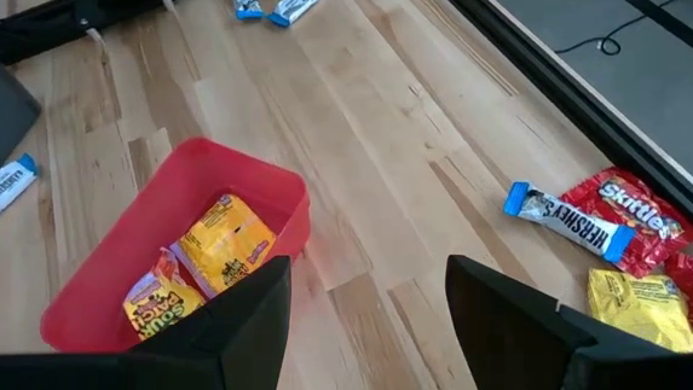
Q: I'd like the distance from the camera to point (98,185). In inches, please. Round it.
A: 16
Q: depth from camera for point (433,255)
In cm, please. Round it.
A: 33
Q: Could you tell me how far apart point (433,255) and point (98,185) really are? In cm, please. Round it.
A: 34
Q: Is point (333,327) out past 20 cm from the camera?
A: yep
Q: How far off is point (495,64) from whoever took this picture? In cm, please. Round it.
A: 42
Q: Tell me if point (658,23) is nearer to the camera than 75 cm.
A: nope
